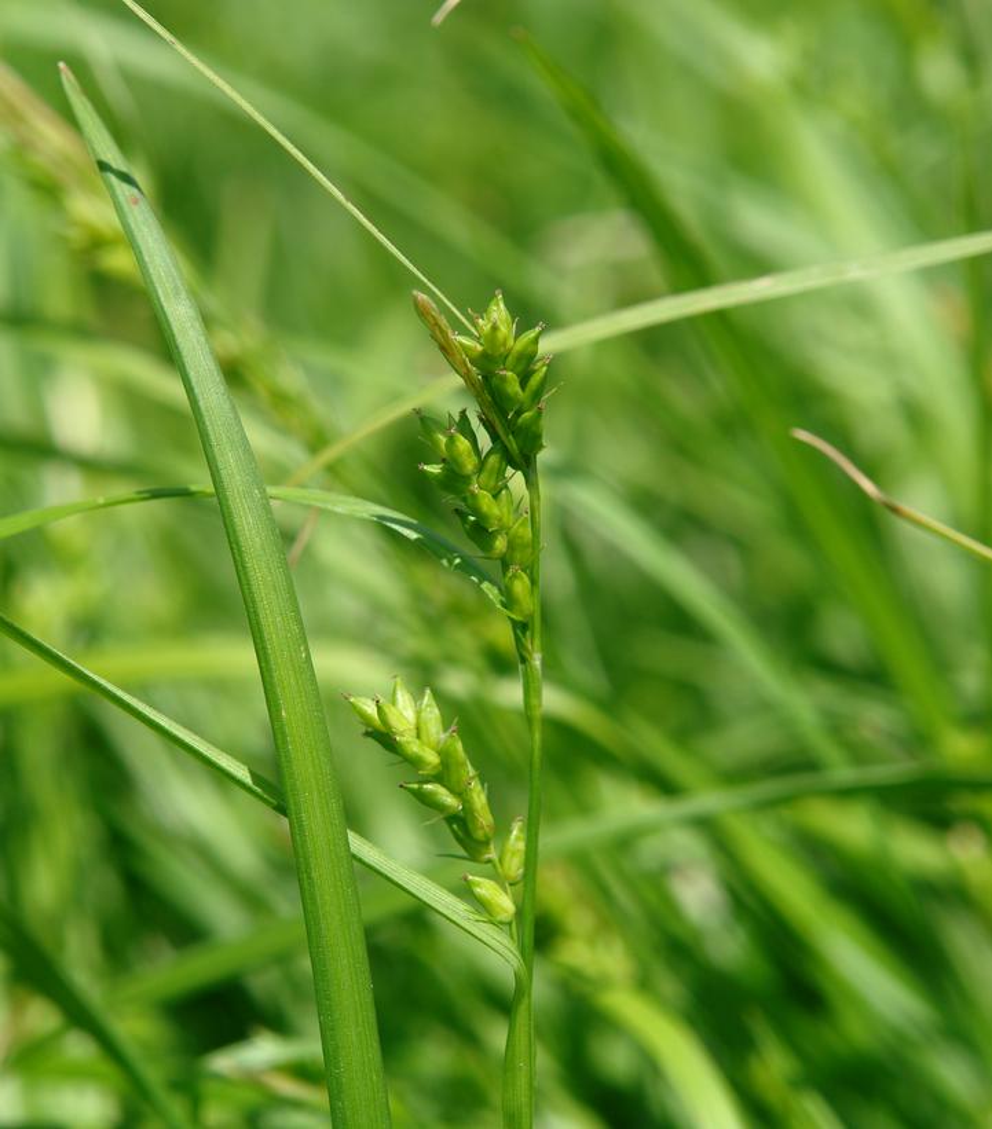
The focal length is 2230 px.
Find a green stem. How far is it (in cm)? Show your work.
Pixel: (526, 922)
Opposite edges: (520, 1125), (531, 459)
Size in the image = sqrt((531 - 520)**2 + (1125 - 459)**2) = 666 px
True size ~ 4.5 cm
Depth = focal length * true size / size in the image = 2230 * 4.5 / 666 = 15.1 cm
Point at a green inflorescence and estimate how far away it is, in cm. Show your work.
Pixel: (446, 787)
Opposite edges: (394, 682), (515, 913)
Size in the image = sqrt((515 - 394)**2 + (913 - 682)**2) = 261 px
True size ~ 1.8 cm
Depth = focal length * true size / size in the image = 2230 * 1.8 / 261 = 15.4 cm
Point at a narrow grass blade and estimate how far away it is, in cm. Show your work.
Pixel: (277, 662)
Opposite edges: (70, 76), (384, 1124)
Size in the image = sqrt((384 - 70)**2 + (1124 - 76)**2) = 1094 px
True size ~ 7.2 cm
Depth = focal length * true size / size in the image = 2230 * 7.2 / 1094 = 14.7 cm
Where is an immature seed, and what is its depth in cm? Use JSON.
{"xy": [429, 721], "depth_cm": 15.0}
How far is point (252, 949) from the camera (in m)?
0.21
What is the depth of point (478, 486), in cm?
14.9
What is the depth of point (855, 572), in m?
0.24
